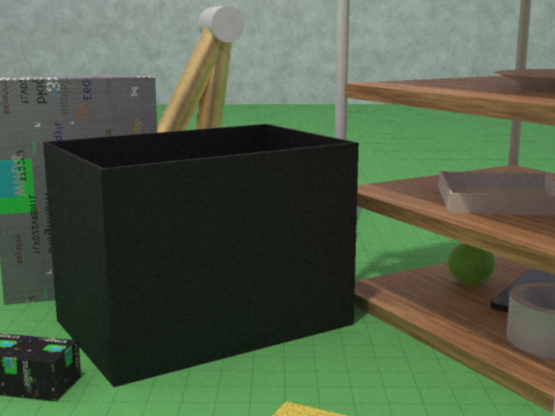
Need depth of the spot at pixel (525, 256) from the camera. (Unit: centimetres) A rough figure will do.

~68 cm

Camera distance of the tray located at (505, 201), in centimetres? A rough figure will do.

~79 cm

Find which of the box located at (21, 366) and the spot at pixel (0, 191) lies farther from the camera.

the spot at pixel (0, 191)

What's the camera depth reading for the spot at pixel (177, 357), in centimetres? A rough figure will do.

~75 cm

Tell me how far into the scene the spot at pixel (104, 143) sits, measured from the camera. (Unit: centimetres) A rough figure will do.

~87 cm

Give me the range from the camera to the spot at pixel (29, 144). (Unit: centimetres) A rough figure will do.

~90 cm

Straight-line distance, the tray located at (505, 201) to the box located at (21, 366), in centimetres? A rough figure will do.

~52 cm

